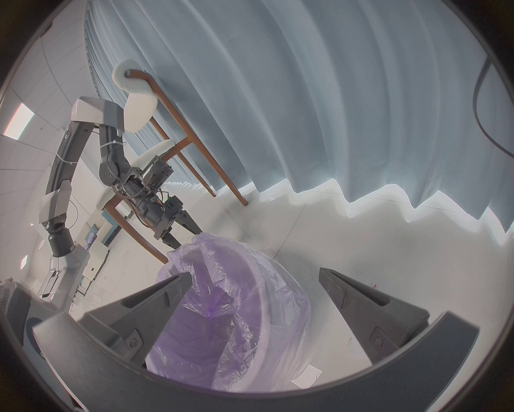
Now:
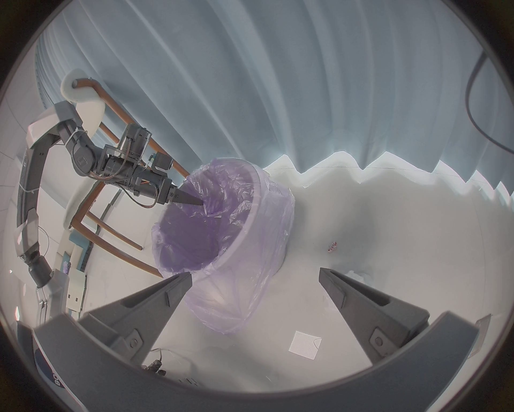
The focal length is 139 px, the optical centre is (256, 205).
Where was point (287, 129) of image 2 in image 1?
[343, 154]
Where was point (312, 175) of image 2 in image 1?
[360, 206]
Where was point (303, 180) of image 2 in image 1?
[350, 209]
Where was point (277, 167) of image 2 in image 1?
[323, 190]
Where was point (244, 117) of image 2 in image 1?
[298, 134]
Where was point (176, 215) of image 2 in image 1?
moved
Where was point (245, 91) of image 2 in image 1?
[302, 108]
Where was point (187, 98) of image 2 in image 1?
[242, 107]
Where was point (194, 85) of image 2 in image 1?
[251, 95]
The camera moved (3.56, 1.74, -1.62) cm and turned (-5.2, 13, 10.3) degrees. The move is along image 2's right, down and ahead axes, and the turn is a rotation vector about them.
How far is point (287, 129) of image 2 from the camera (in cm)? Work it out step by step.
Match in image 1: (343, 154)
Lens distortion: too large to triangulate
Depth ≈ 34.0 cm
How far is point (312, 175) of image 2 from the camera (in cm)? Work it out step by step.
Match in image 1: (360, 206)
Lens distortion: too large to triangulate
Depth ≈ 45.6 cm
